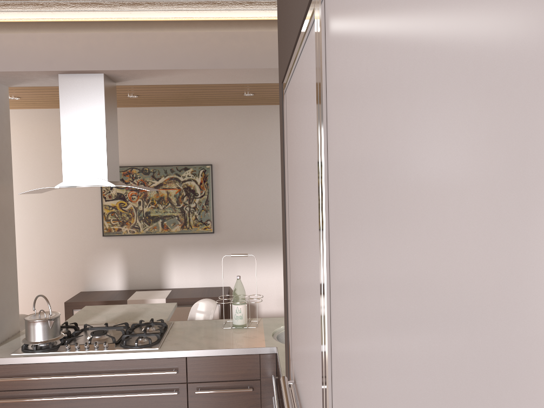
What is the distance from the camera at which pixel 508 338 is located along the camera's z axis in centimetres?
18

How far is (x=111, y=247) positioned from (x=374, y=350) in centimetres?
552

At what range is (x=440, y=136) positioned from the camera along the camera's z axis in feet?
0.80

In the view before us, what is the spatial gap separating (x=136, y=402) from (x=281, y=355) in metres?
0.84

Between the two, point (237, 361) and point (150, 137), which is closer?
point (237, 361)

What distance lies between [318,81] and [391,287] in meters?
0.34

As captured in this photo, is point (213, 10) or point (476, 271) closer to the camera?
point (476, 271)

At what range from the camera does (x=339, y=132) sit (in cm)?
51

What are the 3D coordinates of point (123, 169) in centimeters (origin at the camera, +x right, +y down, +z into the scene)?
(-170, -39, 550)

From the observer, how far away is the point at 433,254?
0.84ft

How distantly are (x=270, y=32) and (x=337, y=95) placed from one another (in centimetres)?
226

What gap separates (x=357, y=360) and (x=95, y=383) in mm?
2504

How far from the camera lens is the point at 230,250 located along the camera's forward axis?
221 inches

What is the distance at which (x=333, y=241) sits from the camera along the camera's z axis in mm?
564

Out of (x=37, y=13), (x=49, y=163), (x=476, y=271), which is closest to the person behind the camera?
(x=476, y=271)

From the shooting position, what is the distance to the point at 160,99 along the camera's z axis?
5014 millimetres

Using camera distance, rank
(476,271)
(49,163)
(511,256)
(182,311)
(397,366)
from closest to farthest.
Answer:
(511,256)
(476,271)
(397,366)
(182,311)
(49,163)

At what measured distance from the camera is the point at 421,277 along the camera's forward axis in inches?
10.9

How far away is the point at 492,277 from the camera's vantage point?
19 centimetres

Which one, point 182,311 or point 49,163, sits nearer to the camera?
point 182,311

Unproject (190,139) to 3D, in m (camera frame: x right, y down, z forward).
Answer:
(-0.94, -0.75, 5.53)

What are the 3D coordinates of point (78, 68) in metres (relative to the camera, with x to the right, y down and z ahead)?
(-1.04, -0.73, 2.58)

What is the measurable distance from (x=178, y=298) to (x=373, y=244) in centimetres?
490
